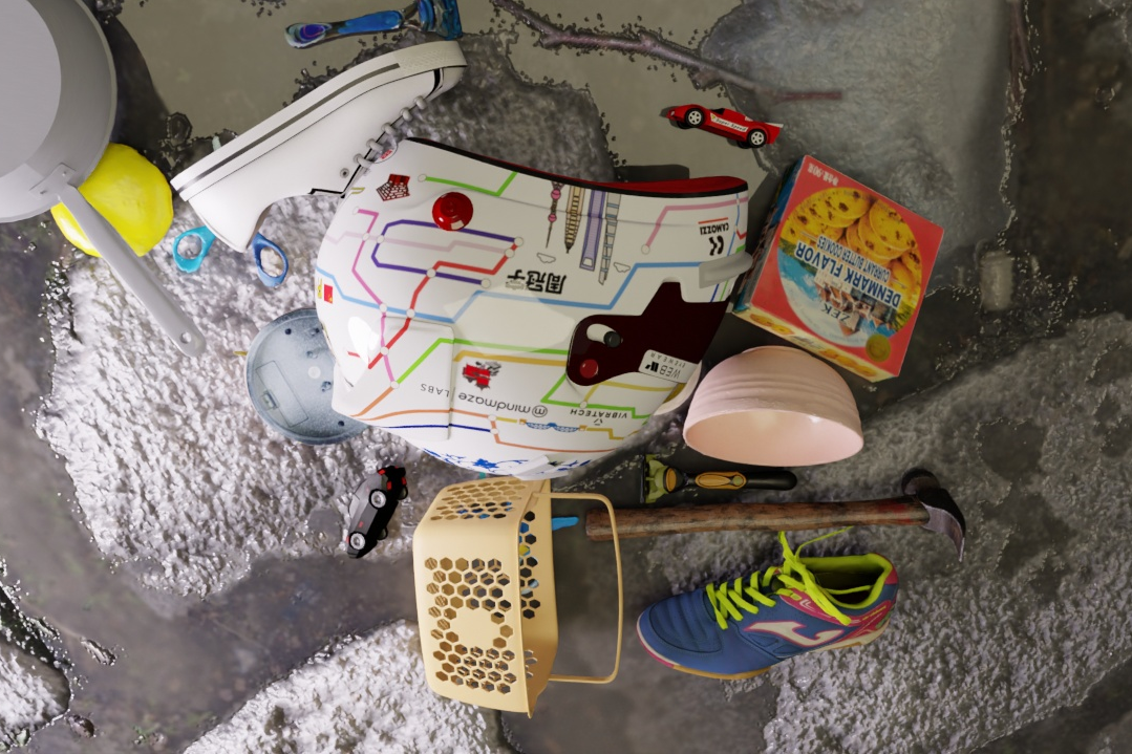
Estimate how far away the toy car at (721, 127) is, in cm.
79.5
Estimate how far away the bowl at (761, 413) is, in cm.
82.0
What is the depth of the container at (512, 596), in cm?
83.2
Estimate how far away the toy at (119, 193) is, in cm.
77.7
